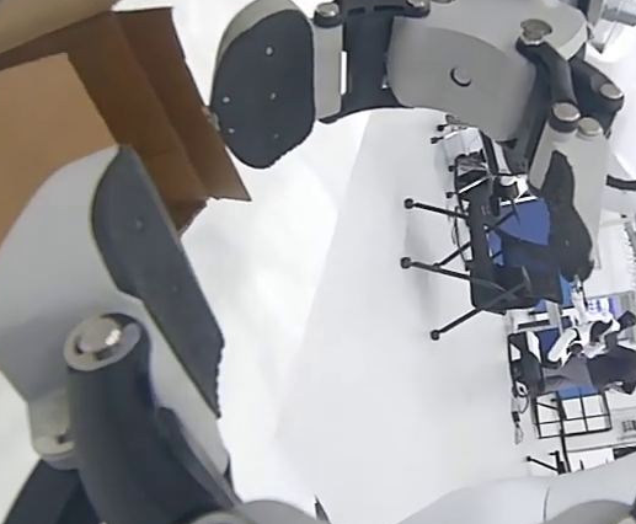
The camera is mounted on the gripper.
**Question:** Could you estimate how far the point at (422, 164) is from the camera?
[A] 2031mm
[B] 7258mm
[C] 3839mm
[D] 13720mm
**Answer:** [C]

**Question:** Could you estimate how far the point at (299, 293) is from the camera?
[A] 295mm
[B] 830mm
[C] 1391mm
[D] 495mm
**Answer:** [D]

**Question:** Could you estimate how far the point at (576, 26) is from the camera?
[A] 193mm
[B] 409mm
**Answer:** [A]

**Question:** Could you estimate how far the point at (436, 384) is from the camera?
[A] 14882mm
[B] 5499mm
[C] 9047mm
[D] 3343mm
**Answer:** [D]

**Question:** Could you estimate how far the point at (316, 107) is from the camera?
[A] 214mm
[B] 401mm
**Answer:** [A]

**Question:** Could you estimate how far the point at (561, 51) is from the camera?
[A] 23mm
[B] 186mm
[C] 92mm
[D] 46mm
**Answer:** [B]

